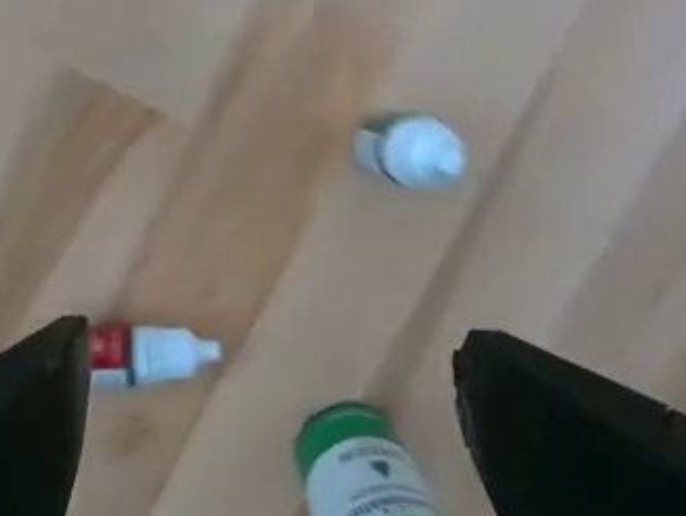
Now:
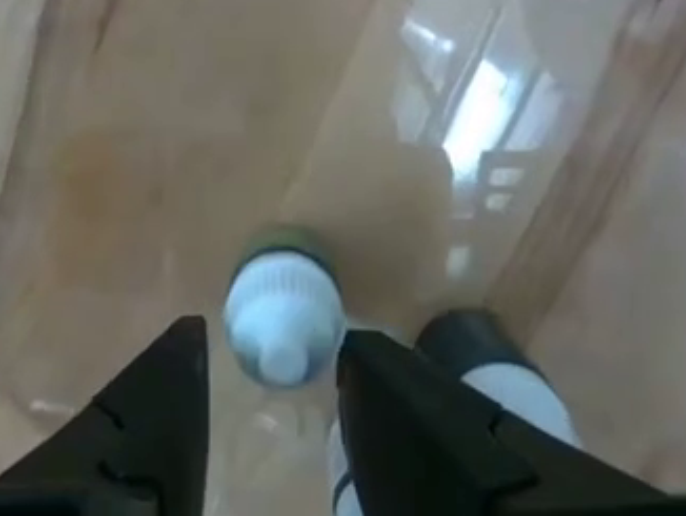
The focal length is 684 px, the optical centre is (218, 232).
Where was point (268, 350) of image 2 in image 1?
moved
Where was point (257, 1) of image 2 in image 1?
out of view
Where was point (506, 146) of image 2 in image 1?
out of view
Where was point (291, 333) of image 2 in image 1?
moved
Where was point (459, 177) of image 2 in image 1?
out of view
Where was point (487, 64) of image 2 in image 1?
out of view
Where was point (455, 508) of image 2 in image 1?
on the gripper
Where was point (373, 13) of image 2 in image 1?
out of view
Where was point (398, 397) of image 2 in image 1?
on the gripper
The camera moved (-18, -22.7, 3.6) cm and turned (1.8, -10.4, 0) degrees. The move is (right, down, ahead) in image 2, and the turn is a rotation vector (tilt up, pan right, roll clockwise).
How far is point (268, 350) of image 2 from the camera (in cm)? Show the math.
Same point in image 1: it moved, so can't triangulate
Estimated depth ≈ 10.0 cm
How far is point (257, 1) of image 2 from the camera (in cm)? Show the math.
Same point in image 1: out of view, so can't triangulate
Estimated depth ≈ 12.3 cm
